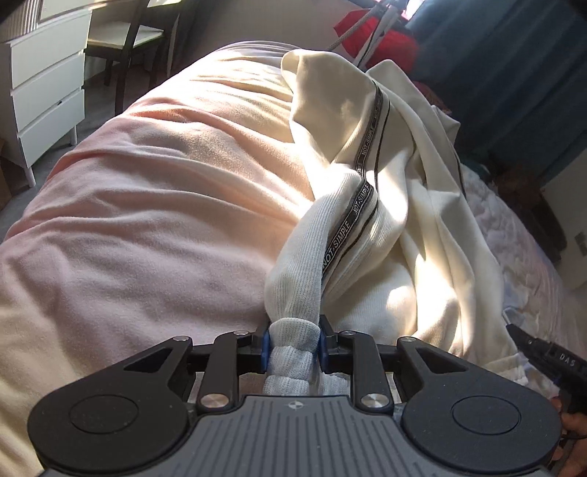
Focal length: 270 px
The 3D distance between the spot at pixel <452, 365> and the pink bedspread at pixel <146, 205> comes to 7.5 in.
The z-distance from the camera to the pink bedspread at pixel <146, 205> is 6.4 in.
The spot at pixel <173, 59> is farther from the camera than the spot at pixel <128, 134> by 42.4 in.
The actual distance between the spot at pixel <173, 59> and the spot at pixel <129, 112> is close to 64.3 in.
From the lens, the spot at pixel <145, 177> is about 6.9 in away.
